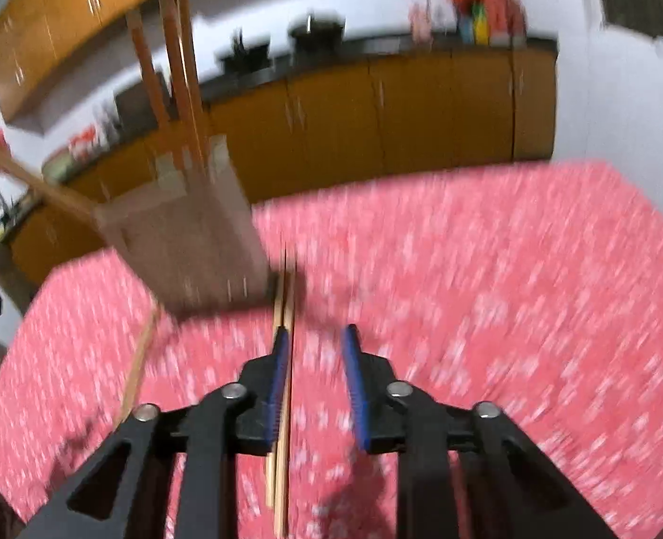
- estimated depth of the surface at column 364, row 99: 1.16 meters
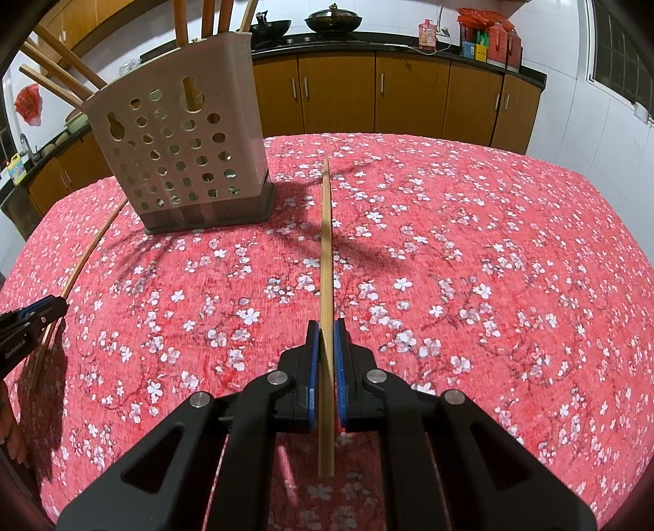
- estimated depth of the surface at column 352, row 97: 1.07 meters
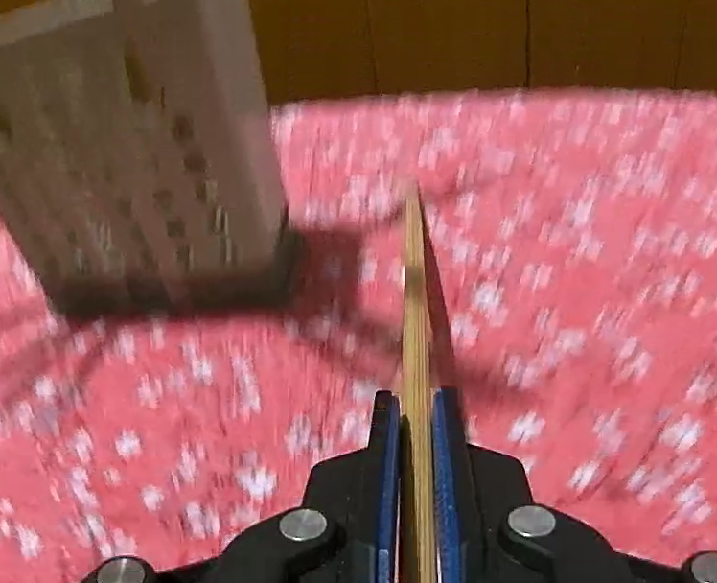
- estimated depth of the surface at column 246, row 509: 0.19 meters
